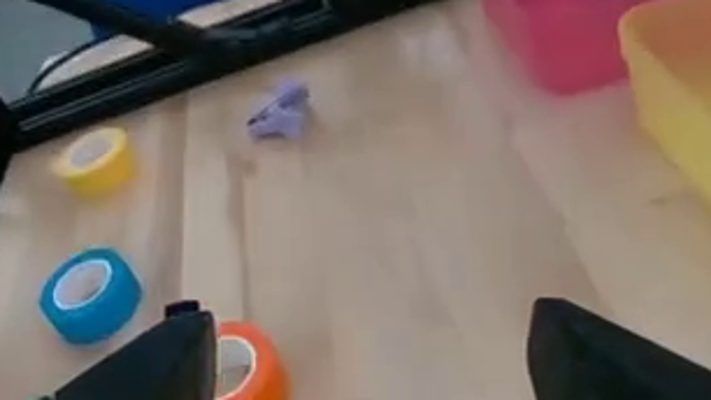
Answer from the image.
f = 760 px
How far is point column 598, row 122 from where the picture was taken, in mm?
489 mm
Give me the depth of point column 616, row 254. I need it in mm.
406 mm
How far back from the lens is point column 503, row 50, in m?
0.582 m
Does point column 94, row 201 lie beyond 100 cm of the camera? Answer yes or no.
no
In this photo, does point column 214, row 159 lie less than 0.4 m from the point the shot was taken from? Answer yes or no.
no
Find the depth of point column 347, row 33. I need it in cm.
67.4 cm
